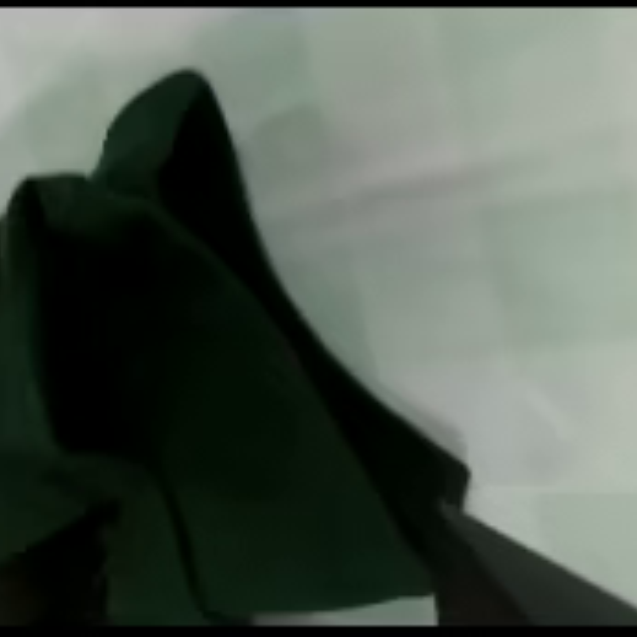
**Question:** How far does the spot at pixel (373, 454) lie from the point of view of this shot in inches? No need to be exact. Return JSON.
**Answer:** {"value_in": 10}

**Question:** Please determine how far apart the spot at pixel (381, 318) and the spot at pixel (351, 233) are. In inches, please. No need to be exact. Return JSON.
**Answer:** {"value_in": 1}

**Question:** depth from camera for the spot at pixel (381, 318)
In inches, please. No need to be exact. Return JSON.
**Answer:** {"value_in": 10}

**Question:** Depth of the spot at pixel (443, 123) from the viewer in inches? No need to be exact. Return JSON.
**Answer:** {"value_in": 9}

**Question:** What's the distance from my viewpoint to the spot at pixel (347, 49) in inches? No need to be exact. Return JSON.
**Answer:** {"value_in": 10}

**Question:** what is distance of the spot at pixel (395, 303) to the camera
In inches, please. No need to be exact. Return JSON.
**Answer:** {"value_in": 10}

